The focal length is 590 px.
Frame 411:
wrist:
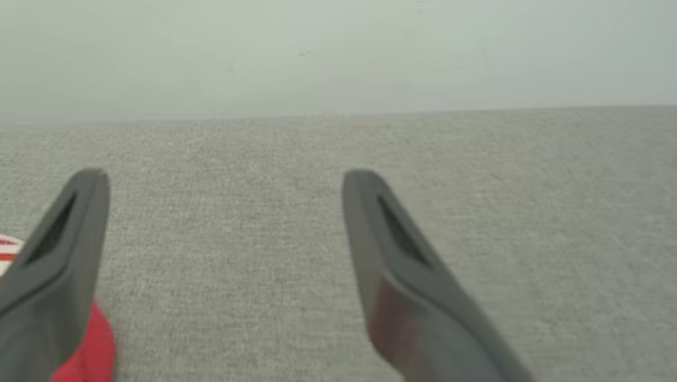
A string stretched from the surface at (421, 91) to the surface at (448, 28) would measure 0.063m.
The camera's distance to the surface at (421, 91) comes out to 0.575m.
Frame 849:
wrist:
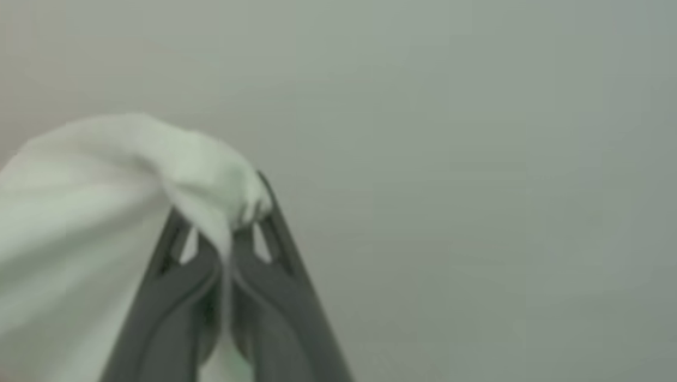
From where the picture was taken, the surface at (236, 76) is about 0.241m away.
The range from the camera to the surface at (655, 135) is 0.282m.
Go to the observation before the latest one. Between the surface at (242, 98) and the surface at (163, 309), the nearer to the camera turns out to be the surface at (163, 309).
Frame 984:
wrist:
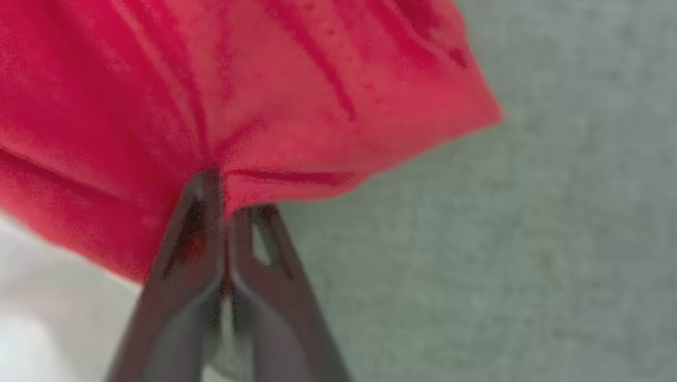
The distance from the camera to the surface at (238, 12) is 0.086m.
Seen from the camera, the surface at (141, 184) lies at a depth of 0.094m.
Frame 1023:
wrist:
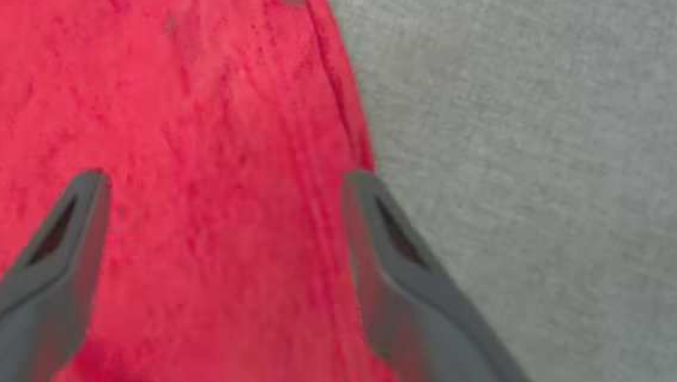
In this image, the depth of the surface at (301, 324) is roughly 0.184m.
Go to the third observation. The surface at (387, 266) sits 0.112m from the camera.
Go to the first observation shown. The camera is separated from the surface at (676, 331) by 0.243m.
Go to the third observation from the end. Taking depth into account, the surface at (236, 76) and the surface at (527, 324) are 0.216m apart.
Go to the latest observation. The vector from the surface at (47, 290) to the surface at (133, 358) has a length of 0.114m.
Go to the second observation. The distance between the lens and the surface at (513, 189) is 0.292m.
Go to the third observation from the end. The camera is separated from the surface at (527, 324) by 0.349m.
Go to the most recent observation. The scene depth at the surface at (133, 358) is 0.180m.
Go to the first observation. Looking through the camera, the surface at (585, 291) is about 0.256m away.
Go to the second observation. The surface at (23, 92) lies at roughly 0.234m from the camera.
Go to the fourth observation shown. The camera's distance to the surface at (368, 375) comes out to 0.185m.
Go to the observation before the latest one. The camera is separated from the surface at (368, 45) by 0.090m.
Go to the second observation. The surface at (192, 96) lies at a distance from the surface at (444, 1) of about 0.108m.
